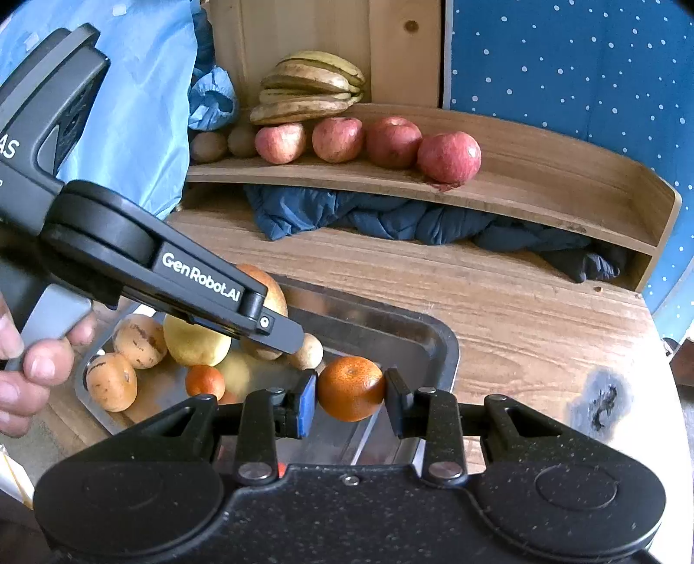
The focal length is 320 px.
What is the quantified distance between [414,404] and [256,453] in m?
0.056

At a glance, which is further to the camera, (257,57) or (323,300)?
(257,57)

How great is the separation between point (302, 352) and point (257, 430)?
6.37 inches

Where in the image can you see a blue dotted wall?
[585, 65]

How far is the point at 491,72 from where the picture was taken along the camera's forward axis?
29.5 centimetres

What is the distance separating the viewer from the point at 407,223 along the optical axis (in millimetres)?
361

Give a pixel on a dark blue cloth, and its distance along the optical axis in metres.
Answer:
(390, 217), 0.365 metres

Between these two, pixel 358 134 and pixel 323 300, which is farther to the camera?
pixel 358 134

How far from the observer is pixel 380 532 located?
41 millimetres

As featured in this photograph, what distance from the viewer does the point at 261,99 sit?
0.375 metres

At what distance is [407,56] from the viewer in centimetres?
32.0

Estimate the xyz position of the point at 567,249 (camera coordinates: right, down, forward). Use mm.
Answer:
(250, -57, 311)

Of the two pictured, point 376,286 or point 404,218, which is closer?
point 376,286

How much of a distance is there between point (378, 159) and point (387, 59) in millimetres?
145

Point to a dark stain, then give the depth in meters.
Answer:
(603, 403), 0.198 meters

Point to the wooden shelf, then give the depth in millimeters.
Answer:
(542,182), 343 millimeters

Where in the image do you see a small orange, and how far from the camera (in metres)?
(204, 381), 0.211 metres

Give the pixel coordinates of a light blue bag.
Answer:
(130, 108)

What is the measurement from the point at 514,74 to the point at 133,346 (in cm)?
48.9

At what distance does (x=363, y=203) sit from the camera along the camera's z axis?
36.1 cm

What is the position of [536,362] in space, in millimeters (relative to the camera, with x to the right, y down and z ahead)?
(155, 54, 236)

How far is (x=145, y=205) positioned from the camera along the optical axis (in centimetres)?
37.6

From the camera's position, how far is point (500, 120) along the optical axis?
12.88 inches
